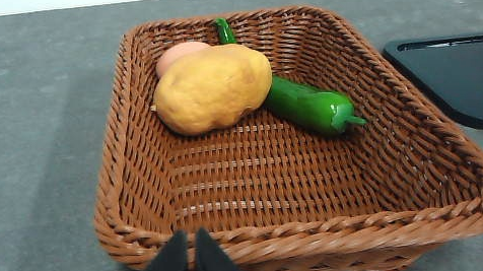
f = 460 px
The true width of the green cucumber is three centimetres.
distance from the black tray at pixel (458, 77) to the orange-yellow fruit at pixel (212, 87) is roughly twenty-five centimetres
